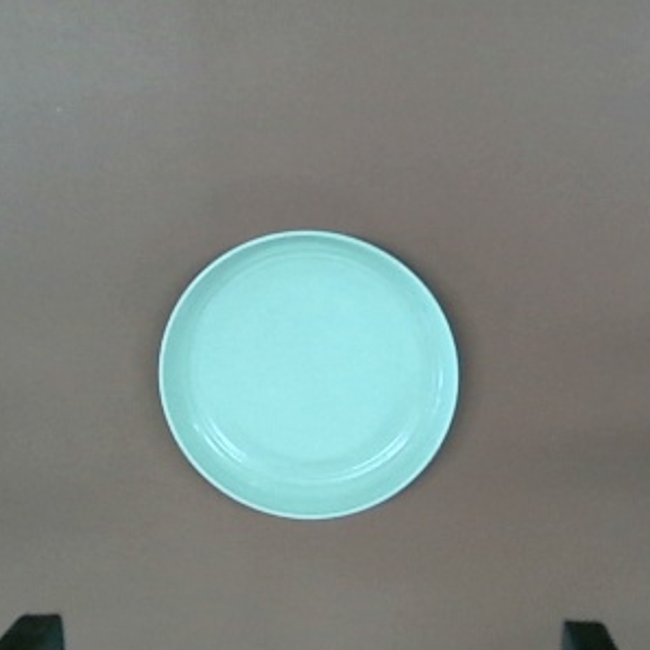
estimated width of the pale mint-green plate = 20 centimeters
